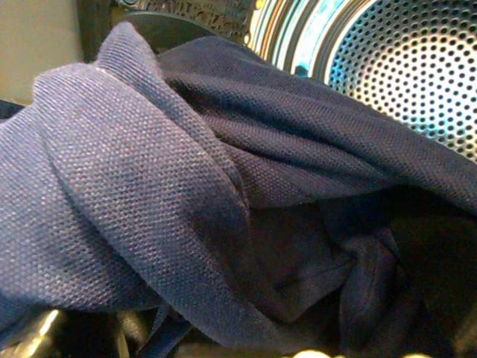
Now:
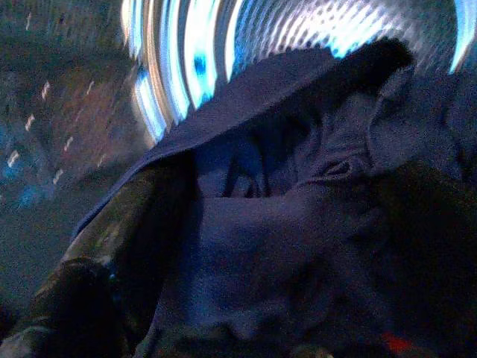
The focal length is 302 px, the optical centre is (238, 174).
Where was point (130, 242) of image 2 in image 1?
on the gripper
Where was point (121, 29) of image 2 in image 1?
[250, 30]
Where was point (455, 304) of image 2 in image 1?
on the gripper
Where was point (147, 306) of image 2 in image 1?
on the gripper
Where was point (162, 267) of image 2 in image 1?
on the gripper
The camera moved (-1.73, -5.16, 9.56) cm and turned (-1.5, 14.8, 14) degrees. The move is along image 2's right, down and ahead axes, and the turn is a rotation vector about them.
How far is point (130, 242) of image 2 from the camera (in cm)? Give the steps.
In image 1: it moves with the camera, so can't triangulate
Depth by eye ≈ 5.7 cm
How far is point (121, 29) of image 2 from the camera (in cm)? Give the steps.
In image 1: (250, 30)
Lens distortion: small
Corrected for the turn = (250, 30) rotated by (1.5, -14.8, -14) degrees = (133, 26)
Disparity in x = 133 - 121 = 12 px
Pixels from centre = 133 - 238 = -105 px
Depth = (focal length · move right - pixels from centre · move ahead) / disparity = (302 · (-1.73) - (-105) · 9.56) / 12 = (-522.46 - (-1003.8)) / 12 = 481.34 / 12 = 40.1 cm
